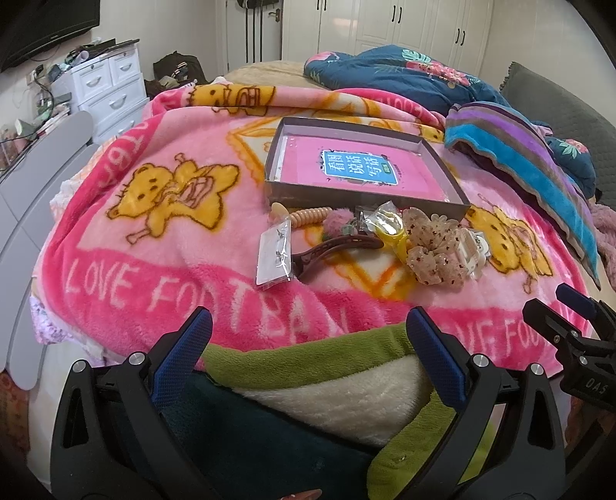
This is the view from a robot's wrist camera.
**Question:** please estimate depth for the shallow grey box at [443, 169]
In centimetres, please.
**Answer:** approx. 37.4 centimeters

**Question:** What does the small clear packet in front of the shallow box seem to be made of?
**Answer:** Clear plastic

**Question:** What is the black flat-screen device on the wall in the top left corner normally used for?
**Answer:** Watching programmes or films

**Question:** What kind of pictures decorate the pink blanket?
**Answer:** Yellow cartoon animals

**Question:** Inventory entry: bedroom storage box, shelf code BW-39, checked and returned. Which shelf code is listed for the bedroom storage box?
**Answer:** The shelf code listed is BW-39.

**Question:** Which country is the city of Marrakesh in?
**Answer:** Morocco

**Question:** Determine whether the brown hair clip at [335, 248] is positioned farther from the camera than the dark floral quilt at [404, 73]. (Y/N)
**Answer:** N

